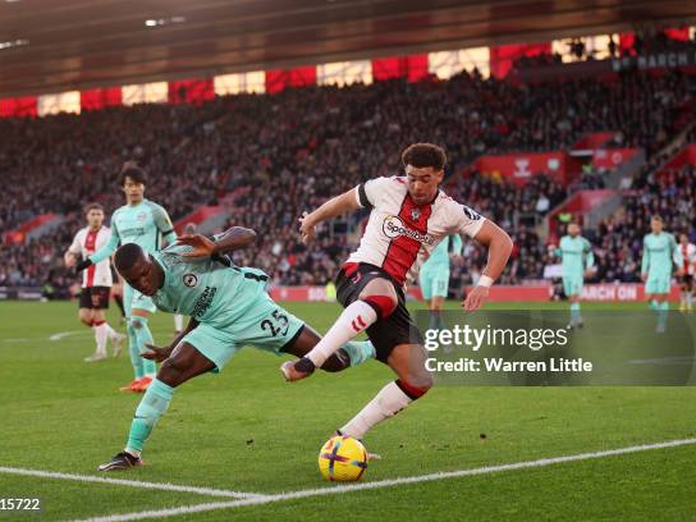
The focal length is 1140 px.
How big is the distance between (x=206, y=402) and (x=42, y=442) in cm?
298

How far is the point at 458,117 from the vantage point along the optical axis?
159ft

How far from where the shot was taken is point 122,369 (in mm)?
15656

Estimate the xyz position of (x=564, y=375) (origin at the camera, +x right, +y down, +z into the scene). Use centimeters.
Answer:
(260, 137, 1367)

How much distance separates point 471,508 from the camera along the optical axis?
19.9 ft

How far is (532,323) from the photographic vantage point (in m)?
20.3

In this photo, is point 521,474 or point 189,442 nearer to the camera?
point 521,474

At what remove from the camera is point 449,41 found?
2024 inches

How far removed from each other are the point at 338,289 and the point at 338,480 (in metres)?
1.29

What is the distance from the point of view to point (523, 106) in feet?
157

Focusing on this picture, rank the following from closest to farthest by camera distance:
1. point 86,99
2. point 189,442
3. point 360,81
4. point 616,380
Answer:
point 189,442, point 616,380, point 360,81, point 86,99

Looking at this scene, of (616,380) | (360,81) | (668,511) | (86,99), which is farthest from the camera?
(86,99)

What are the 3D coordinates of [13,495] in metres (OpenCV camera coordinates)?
(-1.93, 1.36, 6.56)

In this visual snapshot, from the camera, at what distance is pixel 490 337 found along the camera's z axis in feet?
54.7

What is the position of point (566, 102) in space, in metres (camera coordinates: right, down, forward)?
(8.88, -6.43, 46.38)

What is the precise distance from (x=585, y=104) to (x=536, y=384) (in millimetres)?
34624

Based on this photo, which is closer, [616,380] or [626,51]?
[616,380]

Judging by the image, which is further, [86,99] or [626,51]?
[86,99]

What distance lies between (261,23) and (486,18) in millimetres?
9138

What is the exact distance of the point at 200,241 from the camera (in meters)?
7.36

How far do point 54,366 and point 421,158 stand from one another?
10363mm

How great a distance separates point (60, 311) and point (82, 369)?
65.7 ft

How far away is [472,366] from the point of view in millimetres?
13825
